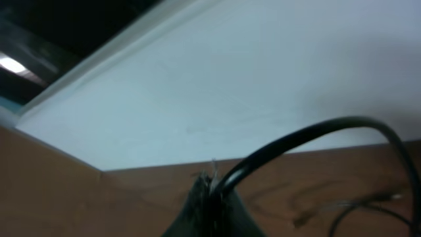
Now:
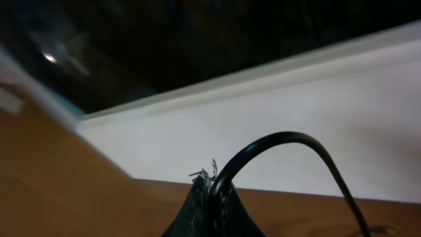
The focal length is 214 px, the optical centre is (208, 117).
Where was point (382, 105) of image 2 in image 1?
out of view
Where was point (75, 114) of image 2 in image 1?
[13, 109]
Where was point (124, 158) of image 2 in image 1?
[82, 151]
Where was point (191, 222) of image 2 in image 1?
on the gripper
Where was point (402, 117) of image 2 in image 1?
[387, 12]
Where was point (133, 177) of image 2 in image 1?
[101, 169]
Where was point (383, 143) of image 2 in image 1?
[364, 63]
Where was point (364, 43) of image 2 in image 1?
out of view
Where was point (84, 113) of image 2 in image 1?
[21, 106]
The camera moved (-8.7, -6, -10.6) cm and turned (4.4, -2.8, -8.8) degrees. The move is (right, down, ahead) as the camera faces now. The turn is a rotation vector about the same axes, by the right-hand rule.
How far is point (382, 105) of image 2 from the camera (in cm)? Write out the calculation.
In image 1: out of view, so can't triangulate
Depth by eye: about 31.7 cm
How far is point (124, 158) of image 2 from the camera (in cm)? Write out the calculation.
In image 1: (82, 151)
Lens distortion: small
Corrected for the turn = (82, 151) rotated by (-4.4, 2.8, 8.8) degrees = (89, 148)
Disparity in x = 89 - 124 = -35 px
Pixels from centre = 89 - 208 = -119 px
Depth = (focal length * move right - pixels from centre * move ahead) / disparity = (214 * (-8.7) - (-119) * (-10.6)) / (-35) = (-1861.8 - 1261.4) / (-35) = -3123.2 / (-35) = 89.2 cm
